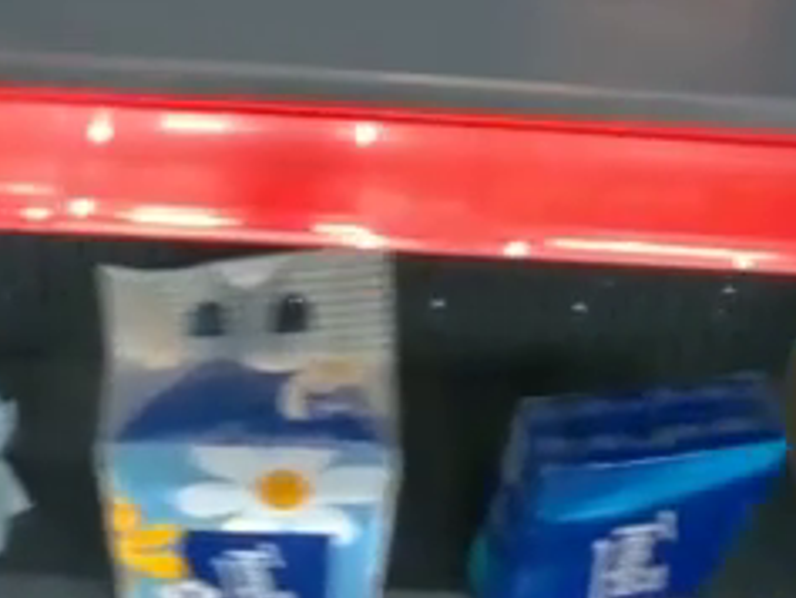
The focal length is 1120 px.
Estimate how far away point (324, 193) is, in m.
0.31
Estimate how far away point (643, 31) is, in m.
0.34
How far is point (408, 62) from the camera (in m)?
0.32
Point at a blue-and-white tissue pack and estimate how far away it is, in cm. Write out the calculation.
Position in the image: (250, 455)
Edges: (99, 460), (398, 460)
Apparent span = 398 − 99 = 299 px
Real span ≈ 13.7 cm
Depth = focal length × real span ÷ apparent span = 1120 × 13.7 ÷ 299 = 51.3 cm
